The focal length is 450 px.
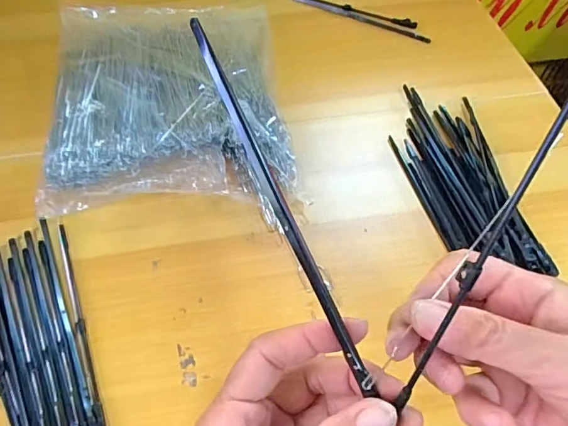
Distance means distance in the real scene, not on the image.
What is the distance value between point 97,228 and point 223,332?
135 millimetres

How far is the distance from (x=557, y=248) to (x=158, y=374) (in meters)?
0.375

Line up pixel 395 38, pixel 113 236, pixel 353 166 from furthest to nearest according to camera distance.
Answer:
pixel 353 166 > pixel 395 38 > pixel 113 236

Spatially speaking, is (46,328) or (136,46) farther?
(136,46)

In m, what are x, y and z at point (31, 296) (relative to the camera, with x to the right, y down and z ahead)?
(-0.187, 0.062, 0.332)

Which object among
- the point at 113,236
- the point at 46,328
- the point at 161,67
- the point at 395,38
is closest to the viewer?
the point at 46,328

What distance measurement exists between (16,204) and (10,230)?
0.024 meters

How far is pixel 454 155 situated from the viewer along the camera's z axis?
0.405 m

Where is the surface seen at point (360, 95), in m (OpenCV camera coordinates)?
(0.098, -0.150, 0.570)

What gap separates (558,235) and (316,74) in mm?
323

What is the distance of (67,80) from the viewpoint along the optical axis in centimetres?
42.5

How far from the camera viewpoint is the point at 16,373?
0.299m

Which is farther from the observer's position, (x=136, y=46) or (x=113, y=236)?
(x=136, y=46)

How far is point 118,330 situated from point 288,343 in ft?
0.580

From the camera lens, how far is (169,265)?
350 millimetres

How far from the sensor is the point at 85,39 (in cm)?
44.8

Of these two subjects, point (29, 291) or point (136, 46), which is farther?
point (136, 46)

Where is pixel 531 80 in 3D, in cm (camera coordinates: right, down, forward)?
(27.1, -14.5, 49.0)

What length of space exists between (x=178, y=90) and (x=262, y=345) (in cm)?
29.5

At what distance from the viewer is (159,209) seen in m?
0.375

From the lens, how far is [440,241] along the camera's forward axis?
14.38 inches

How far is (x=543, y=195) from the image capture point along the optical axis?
0.449m

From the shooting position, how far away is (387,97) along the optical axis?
56.7cm
